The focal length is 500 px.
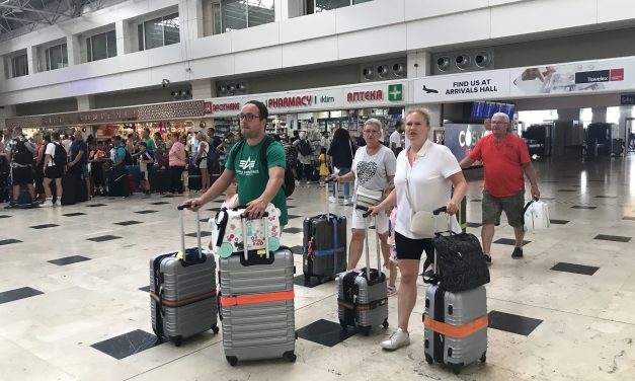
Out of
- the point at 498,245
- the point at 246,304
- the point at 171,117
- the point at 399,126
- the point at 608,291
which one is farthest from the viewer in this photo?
the point at 171,117

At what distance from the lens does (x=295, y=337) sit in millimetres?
2822

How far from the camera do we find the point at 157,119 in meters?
19.9

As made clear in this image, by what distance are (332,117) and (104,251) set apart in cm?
1083

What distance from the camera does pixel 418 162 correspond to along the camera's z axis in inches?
111

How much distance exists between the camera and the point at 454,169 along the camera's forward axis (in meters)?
2.77

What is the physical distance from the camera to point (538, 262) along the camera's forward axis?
4859mm

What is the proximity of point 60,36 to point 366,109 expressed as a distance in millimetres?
16350

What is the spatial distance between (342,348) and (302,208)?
19.8ft

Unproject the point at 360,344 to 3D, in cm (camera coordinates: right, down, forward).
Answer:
(26, 92, 301)

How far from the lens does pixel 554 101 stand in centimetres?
1847

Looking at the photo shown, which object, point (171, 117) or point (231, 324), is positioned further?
point (171, 117)

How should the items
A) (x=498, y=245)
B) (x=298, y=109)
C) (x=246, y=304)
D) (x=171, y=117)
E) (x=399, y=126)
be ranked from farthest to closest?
(x=171, y=117) > (x=298, y=109) > (x=399, y=126) > (x=498, y=245) > (x=246, y=304)

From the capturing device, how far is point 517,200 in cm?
489

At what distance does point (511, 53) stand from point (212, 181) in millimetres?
8042

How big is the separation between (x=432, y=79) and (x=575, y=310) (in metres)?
10.2

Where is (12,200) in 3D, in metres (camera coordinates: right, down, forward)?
(-6.05, 0.19, 9.90)

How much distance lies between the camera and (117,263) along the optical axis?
5.11 metres

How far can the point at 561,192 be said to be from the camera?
10.5 metres

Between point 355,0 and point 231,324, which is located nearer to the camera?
point 231,324

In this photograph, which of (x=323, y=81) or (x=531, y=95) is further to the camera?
(x=323, y=81)

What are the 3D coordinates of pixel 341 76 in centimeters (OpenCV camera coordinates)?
(75, -352, 1542)

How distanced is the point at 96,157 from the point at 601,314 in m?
10.9
